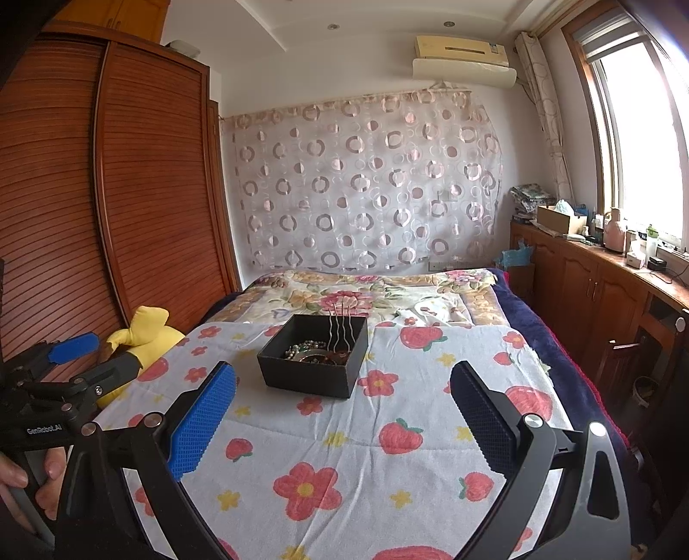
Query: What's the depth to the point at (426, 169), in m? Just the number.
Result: 1.86
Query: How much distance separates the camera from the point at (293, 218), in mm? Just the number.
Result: 2182
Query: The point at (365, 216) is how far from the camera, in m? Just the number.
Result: 2.09
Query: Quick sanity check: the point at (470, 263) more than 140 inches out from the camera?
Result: No
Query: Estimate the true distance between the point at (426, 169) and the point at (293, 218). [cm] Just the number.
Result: 118
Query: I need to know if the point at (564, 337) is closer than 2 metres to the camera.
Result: Yes
